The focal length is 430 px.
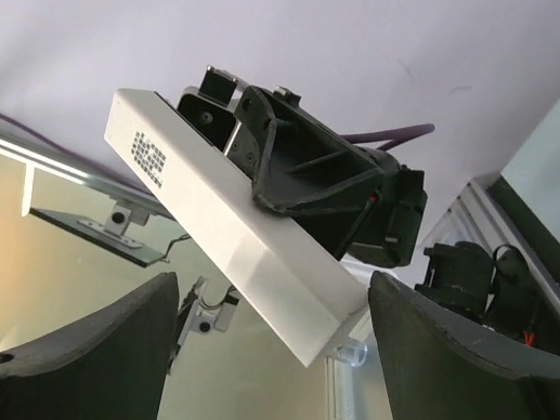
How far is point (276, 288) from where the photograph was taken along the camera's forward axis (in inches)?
5.80

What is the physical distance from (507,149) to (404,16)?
0.294m

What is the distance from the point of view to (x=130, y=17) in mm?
675

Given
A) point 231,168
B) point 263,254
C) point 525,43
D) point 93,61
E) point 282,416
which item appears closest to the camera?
point 263,254

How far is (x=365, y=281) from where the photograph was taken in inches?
19.94

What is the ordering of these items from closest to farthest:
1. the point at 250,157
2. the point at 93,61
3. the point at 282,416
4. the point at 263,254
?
the point at 263,254 → the point at 250,157 → the point at 93,61 → the point at 282,416

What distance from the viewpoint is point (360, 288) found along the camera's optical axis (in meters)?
0.148

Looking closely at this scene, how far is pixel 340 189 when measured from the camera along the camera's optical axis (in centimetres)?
19.6

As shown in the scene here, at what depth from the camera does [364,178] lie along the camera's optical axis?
20.9 centimetres

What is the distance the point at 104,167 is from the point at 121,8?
29.1cm

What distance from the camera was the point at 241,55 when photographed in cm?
69.7

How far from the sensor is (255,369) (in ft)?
4.811

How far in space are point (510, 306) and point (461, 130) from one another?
356mm

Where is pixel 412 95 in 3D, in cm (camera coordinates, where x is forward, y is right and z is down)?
(71.3, 21.9, -18.9)

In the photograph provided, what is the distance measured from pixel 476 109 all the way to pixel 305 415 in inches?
50.00

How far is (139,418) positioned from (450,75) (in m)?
0.715

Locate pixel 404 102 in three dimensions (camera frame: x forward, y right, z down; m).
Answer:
(0.719, 0.209, -0.180)

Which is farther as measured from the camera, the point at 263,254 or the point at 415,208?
the point at 415,208

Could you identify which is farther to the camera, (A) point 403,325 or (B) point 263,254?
(B) point 263,254

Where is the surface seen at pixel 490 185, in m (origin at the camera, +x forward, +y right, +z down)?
(0.746, 0.369, -0.042)

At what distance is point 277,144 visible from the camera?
221 mm

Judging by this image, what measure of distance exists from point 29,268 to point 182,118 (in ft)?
4.488

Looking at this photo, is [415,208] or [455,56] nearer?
[415,208]
